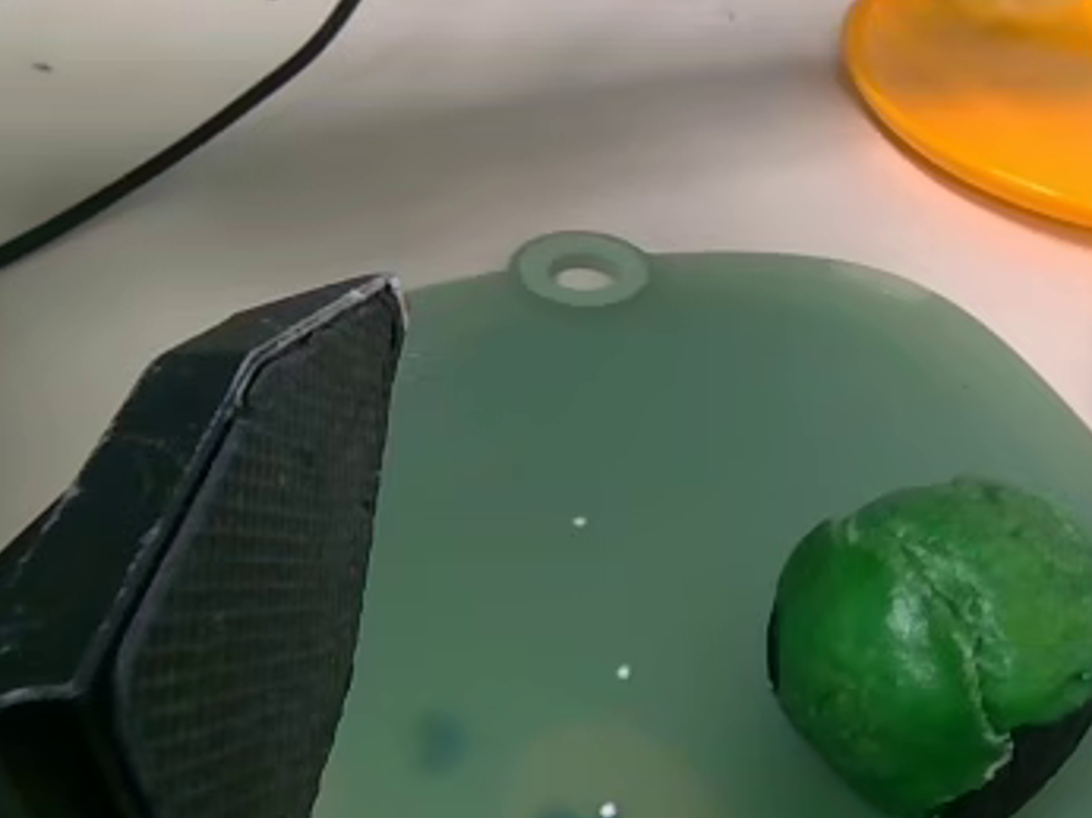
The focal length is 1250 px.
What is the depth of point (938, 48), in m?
0.495
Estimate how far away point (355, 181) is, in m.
0.368
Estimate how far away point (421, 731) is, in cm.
22.2
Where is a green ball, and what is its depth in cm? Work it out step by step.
Position in the image: (951, 620)
Edge pixels: (826, 760), (1069, 516)
Size in pixels = sqrt((1069 - 826)**2 + (760 - 516)**2) = 344 px
Real size ~ 5.9 cm
Distance from the camera = focal length * real size / size in pixels = 1250 * 5.9 / 344 = 21.4 cm
